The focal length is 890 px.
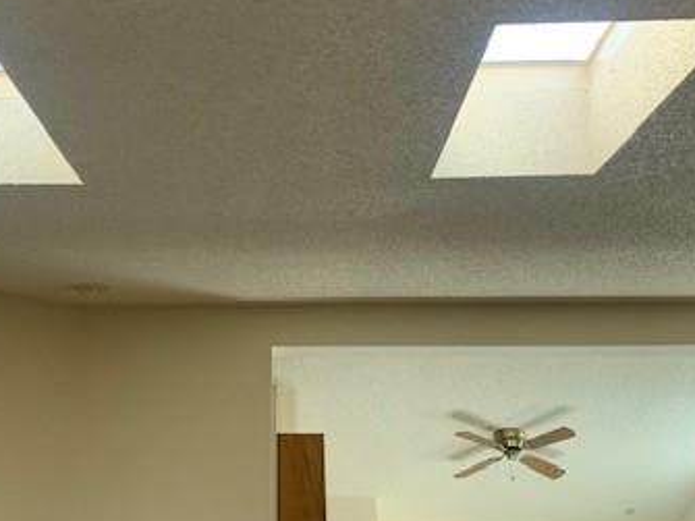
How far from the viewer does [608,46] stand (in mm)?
3477

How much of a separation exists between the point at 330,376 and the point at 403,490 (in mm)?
2869

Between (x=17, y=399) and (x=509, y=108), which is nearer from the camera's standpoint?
(x=509, y=108)

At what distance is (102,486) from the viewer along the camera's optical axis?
14.6 ft

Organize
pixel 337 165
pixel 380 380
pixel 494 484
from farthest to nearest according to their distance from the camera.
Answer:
pixel 494 484
pixel 380 380
pixel 337 165

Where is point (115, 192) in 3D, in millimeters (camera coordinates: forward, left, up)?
(3414, 911, 269)

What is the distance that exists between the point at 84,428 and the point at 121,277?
2.90 feet

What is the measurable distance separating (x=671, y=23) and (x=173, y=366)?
9.70 feet

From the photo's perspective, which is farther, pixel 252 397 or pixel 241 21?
pixel 252 397

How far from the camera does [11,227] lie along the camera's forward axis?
373 centimetres

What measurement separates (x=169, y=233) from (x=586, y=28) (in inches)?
73.0

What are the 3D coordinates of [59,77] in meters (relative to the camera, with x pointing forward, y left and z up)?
(2.70, 0.90, 0.57)

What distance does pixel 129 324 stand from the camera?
191 inches

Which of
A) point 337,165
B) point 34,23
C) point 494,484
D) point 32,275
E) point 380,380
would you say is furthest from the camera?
point 494,484

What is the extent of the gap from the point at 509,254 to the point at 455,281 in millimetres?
425

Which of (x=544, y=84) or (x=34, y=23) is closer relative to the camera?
(x=34, y=23)

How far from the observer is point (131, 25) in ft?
8.17

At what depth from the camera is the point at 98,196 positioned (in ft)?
11.3

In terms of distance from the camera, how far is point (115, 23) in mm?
2476

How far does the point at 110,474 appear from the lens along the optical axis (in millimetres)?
4478

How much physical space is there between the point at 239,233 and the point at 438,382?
2240mm

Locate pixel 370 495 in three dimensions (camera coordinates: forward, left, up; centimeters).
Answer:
(797, -20, -210)

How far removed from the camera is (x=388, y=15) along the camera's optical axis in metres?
2.51
